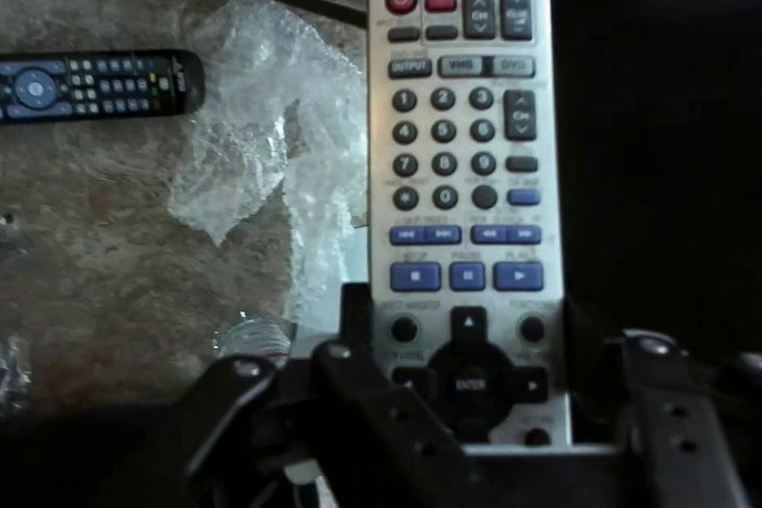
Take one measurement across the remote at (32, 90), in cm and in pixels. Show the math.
True span ~ 4.5 cm
Edges: (31, 54), (34, 122)
Span in the image = sqrt((34 - 31)**2 + (122 - 54)**2) = 68 px
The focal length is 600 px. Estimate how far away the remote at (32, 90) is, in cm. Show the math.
Depth = focal length * true span / span in the image = 600 * 4.5 / 68 = 39.7 cm
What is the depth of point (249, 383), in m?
0.111
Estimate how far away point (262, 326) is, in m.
0.555
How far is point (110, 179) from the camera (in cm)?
47.1
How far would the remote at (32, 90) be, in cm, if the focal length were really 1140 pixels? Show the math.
Depth = focal length * true span / span in the image = 1140 * 4.5 / 68 = 75.4 cm
